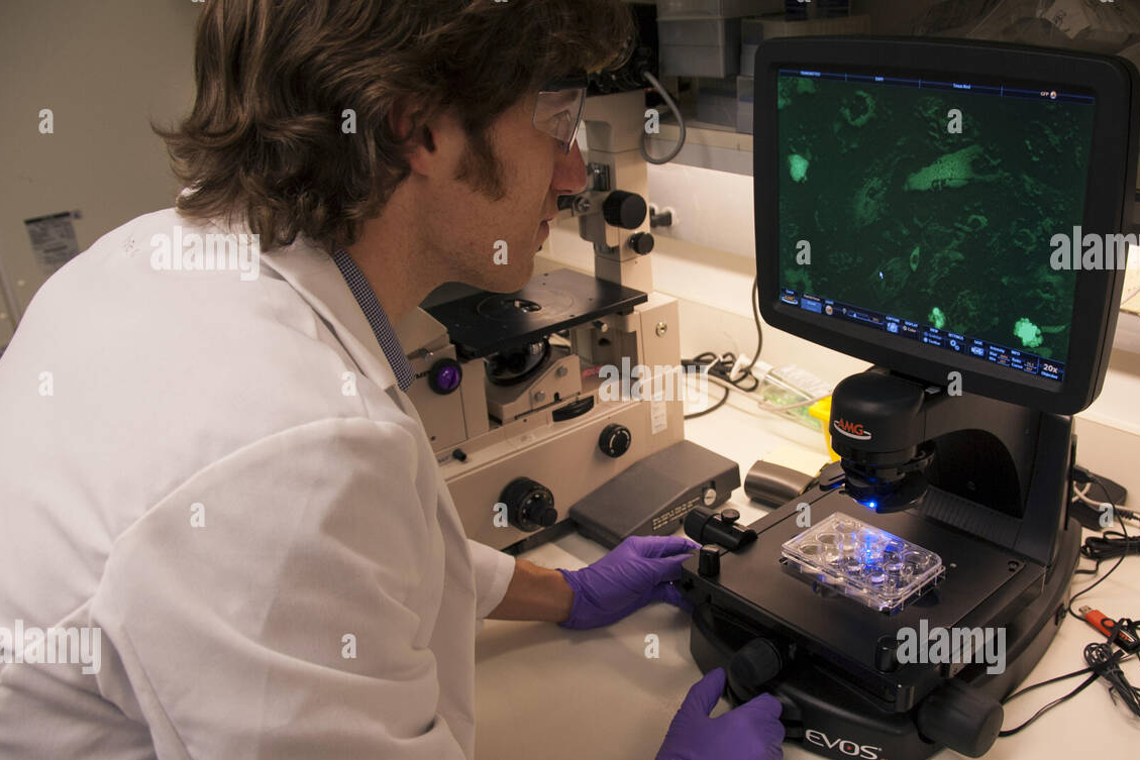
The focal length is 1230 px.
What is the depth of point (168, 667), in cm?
74.0
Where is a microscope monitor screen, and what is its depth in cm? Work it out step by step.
Location: (946, 209)
Edges: (757, 104), (1117, 298)
Span in pixels = sqrt((1117 - 757)^2 + (298 - 104)^2) = 409 px
Physical span ≈ 31.0 cm
Depth = focal length * physical span / span in pixels = 1230 * 31.0 / 409 = 93.2 cm
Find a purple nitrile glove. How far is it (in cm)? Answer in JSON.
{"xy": [719, 756], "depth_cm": 94.5}
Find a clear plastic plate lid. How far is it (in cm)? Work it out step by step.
Location: (862, 562)
Edges: (785, 544), (937, 580)
Span in pixels = sqrt((937 - 785)^2 + (580 - 544)^2) = 156 px
Physical span ≈ 13.5 cm
Depth = focal length * physical span / span in pixels = 1230 * 13.5 / 156 = 106.4 cm
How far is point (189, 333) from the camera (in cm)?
81.7
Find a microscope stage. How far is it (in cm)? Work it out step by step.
Location: (857, 616)
Edges: (697, 581), (1041, 581)
Span in pixels = 1041 - 697 = 344 px
Physical span ≈ 28.9 cm
Depth = focal length * physical span / span in pixels = 1230 * 28.9 / 344 = 103.3 cm
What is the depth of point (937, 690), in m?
0.959
